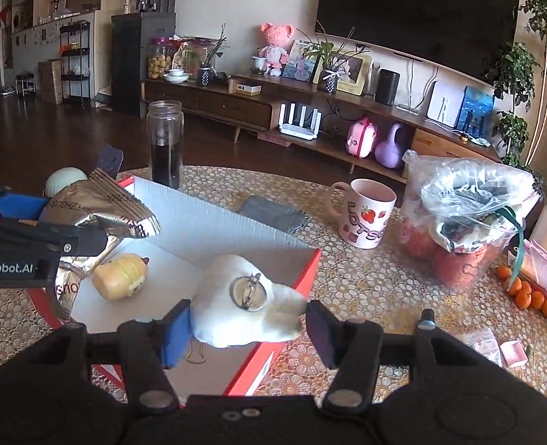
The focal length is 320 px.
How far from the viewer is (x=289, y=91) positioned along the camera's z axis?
6.312 feet

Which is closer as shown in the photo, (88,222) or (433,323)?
(88,222)

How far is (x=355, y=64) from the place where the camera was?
1.79 meters

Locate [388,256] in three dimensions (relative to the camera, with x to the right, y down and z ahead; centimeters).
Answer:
(19.8, 5.8, 52.8)

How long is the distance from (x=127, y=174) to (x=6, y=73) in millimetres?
5028

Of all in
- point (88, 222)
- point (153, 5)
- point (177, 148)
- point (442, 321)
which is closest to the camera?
point (88, 222)

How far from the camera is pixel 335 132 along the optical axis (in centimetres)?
203.0

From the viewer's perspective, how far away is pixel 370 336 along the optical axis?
0.09m

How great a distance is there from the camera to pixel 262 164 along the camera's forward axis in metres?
1.91

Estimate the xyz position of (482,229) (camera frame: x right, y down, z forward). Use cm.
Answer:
(33.0, 0.8, 42.8)

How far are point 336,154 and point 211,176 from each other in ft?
4.21

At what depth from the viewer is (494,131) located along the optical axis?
143.3 centimetres

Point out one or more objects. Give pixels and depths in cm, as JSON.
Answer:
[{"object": "white plush toy", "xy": [246, 317], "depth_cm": 12.9}, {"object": "small yellow squishy toy", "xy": [121, 276], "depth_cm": 34.5}]

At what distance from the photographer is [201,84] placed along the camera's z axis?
81.55 inches

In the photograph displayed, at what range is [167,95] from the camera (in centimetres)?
218.2

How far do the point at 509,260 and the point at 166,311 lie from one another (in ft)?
2.20

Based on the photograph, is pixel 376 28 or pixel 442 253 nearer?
pixel 442 253

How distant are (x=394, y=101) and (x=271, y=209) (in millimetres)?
1634
